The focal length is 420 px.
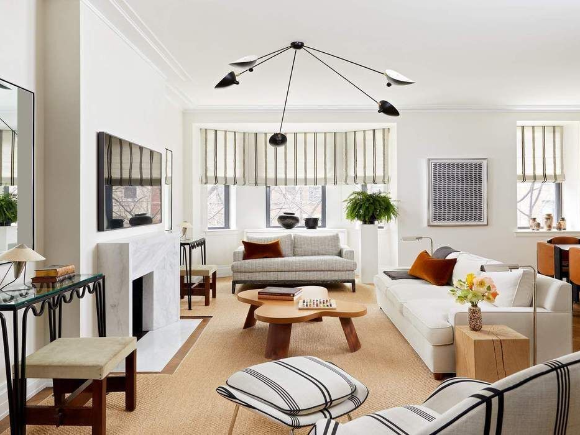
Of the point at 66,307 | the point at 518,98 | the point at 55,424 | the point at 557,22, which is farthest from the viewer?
the point at 518,98

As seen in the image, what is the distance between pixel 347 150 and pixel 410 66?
2.87 meters

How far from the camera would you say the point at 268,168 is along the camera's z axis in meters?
7.65

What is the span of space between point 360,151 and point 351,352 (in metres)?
4.61

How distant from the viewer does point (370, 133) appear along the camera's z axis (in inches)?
292

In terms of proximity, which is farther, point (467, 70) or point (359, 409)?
point (467, 70)

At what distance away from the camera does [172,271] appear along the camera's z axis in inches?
175

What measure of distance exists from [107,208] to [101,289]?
70cm

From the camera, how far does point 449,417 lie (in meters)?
0.95

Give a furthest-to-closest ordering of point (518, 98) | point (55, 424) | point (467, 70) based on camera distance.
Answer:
point (518, 98)
point (467, 70)
point (55, 424)

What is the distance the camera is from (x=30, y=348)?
287 centimetres

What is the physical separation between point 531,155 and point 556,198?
33.8 inches

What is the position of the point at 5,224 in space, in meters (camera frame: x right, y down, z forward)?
(-1.68, 0.04, 2.51)

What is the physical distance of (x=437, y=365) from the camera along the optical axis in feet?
9.79

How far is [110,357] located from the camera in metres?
2.16

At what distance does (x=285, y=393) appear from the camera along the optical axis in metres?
1.96

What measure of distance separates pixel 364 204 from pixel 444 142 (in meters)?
1.63

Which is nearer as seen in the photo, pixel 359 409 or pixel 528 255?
pixel 359 409

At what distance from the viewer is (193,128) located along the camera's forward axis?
6.73 metres

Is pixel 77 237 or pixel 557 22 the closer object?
pixel 77 237

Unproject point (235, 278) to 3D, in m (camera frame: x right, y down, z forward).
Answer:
(-0.78, 0.88, 6.13)

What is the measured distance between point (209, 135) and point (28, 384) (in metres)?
5.10

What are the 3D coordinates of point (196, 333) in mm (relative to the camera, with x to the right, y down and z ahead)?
(-912, 1135, 4139)
